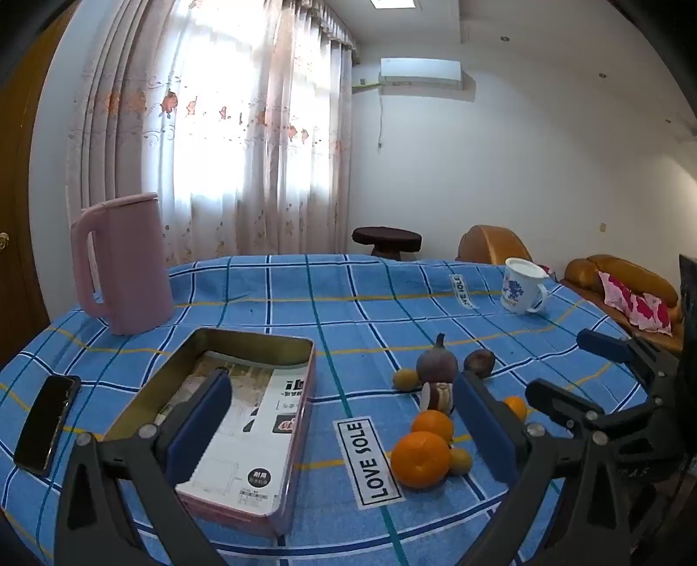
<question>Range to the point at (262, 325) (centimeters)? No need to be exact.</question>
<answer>39cm.</answer>
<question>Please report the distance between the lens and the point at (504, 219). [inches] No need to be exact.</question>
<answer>Roughly 86in from the viewpoint.</answer>
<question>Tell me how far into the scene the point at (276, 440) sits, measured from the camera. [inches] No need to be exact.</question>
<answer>About 8in.</answer>
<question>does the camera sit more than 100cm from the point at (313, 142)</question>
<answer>yes</answer>
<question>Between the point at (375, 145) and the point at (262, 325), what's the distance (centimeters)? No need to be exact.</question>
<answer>Approximately 255cm.</answer>
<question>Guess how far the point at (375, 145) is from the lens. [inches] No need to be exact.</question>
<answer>The depth is 92in.</answer>
